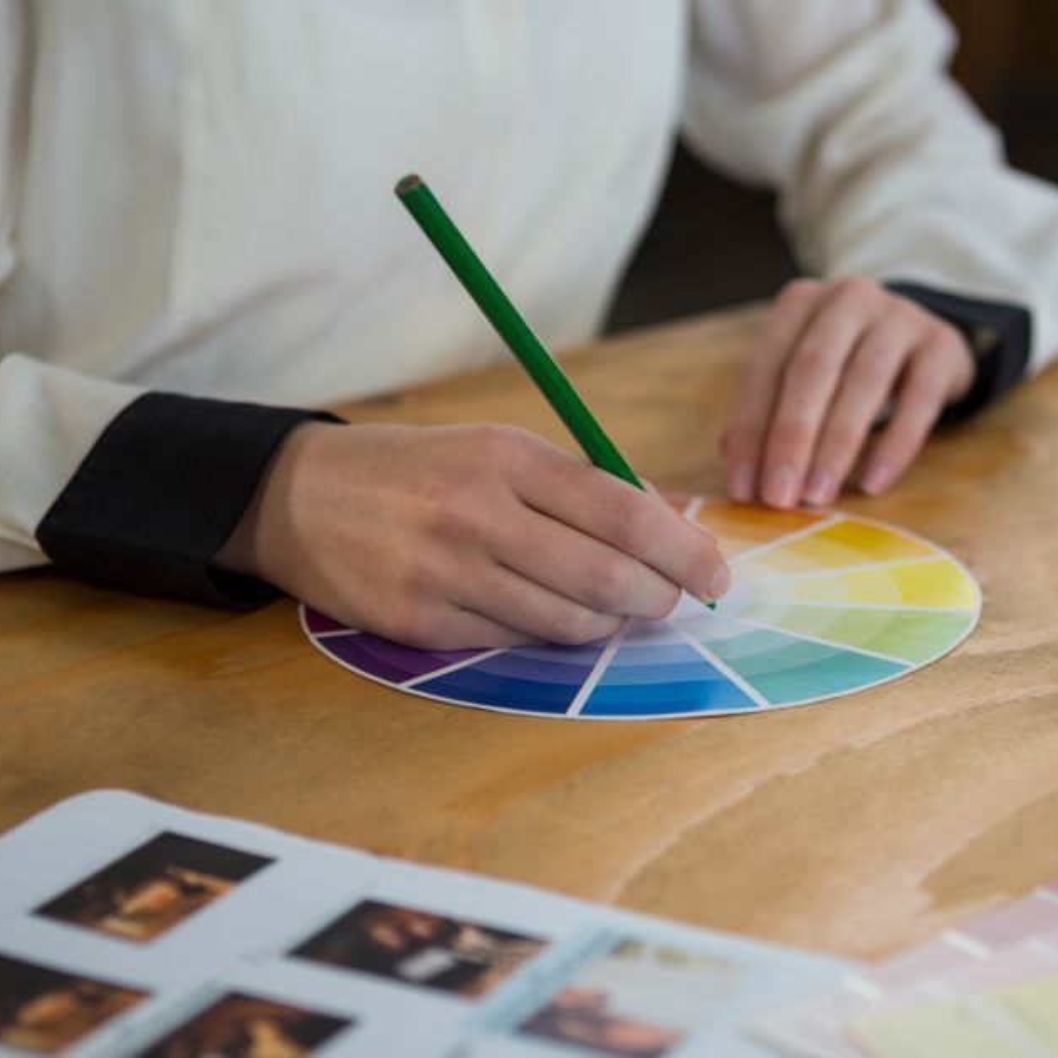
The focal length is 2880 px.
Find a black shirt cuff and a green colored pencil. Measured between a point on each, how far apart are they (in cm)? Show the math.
Black shirt cuff: at (168, 497), depth ≈ 86.7 cm
Green colored pencil: at (514, 331), depth ≈ 82.9 cm
Difference in the image plane ≈ 11.7 cm
Depth difference = 86.7 − 82.9 = 3.8 cm
Total distance = √(difference in the image plane² + depth difference²) = √(11.7² + 3.8²) = 12.3 cm
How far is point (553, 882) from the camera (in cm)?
71.0
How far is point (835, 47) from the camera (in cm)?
128.9
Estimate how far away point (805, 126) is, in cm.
129.7
